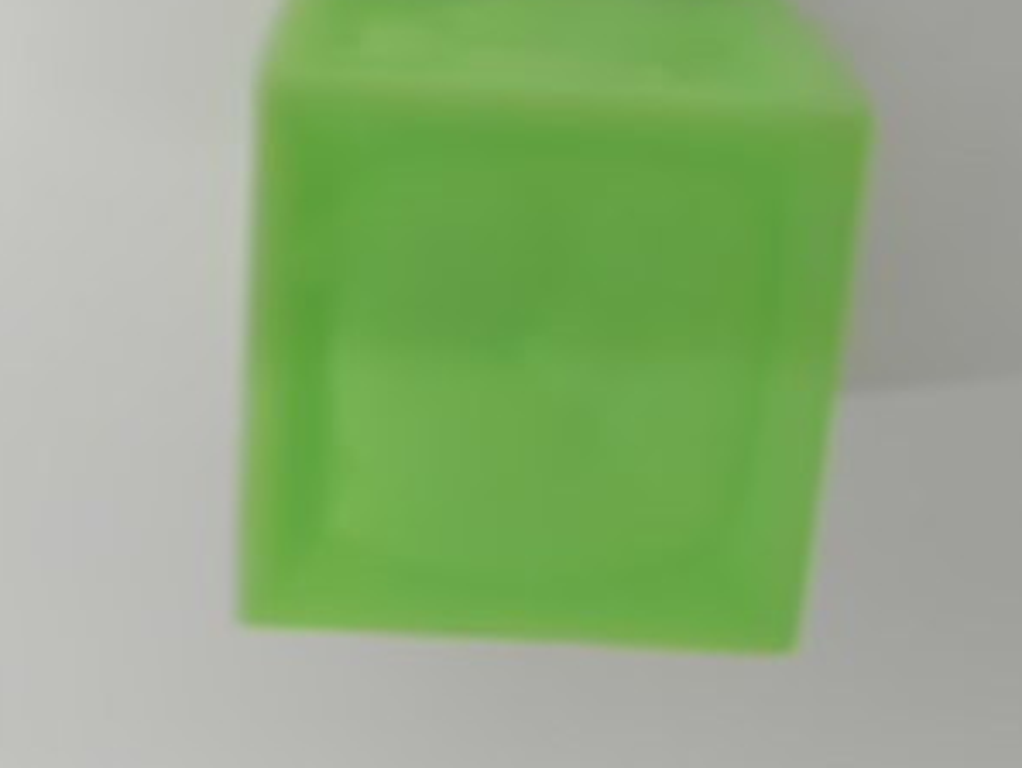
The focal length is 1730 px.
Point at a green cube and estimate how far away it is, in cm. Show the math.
Location: (557, 197)
Edge pixels: (254, 286), (843, 318)
Size in the image = sqrt((843 - 254)^2 + (318 - 286)^2) = 590 px
Physical size ≈ 5.1 cm
Distance = focal length * physical size / size in the image = 1730 * 5.1 / 590 = 15.0 cm
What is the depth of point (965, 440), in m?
0.21
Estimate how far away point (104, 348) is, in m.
0.21
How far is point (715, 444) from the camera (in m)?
0.15
